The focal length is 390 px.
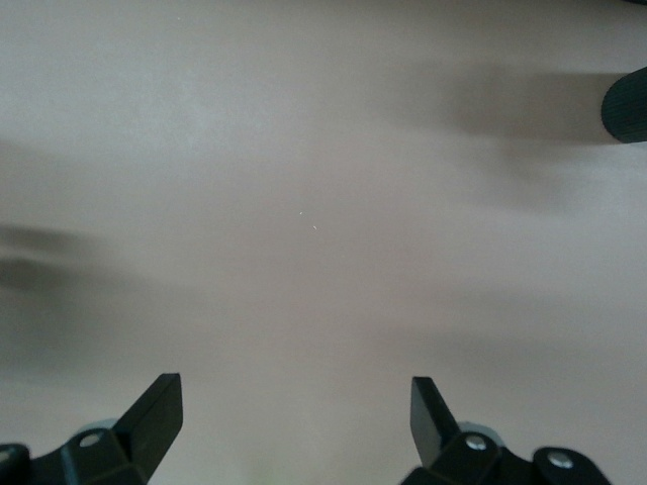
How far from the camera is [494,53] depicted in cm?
54.7

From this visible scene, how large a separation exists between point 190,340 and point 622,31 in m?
0.780

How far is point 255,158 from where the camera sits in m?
0.587

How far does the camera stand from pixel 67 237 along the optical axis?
2.042ft

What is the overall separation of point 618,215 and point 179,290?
2.229ft

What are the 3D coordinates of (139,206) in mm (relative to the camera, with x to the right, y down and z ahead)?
(-292, -59, 608)

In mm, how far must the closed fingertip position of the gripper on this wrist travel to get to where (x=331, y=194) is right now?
447

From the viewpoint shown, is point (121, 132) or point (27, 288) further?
point (27, 288)

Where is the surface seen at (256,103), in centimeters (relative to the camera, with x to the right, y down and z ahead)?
(-10.3, -20.7, 57.5)

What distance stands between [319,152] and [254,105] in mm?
118

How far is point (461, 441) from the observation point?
0.348ft

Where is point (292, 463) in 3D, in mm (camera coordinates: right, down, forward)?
(-57, 375, 664)

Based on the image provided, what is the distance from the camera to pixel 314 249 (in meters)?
0.604

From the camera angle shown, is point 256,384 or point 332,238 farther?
point 256,384

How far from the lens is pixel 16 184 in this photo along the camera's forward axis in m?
0.613

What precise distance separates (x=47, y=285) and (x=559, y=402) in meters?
0.854

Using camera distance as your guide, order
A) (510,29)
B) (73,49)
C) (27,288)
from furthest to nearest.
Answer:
1. (27,288)
2. (73,49)
3. (510,29)

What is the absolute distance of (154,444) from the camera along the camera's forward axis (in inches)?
5.01

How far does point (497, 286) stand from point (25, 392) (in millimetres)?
808

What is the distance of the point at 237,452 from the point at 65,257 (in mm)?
433

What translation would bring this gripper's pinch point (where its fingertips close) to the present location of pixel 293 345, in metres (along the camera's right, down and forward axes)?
(-0.041, 0.103, 0.467)

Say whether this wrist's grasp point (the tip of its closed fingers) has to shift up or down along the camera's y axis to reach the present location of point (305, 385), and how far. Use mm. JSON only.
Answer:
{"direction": "down", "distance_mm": 172}

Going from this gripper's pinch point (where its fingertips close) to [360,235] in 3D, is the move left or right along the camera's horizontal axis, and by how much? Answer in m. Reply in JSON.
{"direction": "right", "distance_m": 0.063}

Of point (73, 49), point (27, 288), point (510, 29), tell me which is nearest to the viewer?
point (510, 29)

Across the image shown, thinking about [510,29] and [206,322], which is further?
[206,322]

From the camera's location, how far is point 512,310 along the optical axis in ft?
1.979

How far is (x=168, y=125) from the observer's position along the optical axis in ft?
1.924
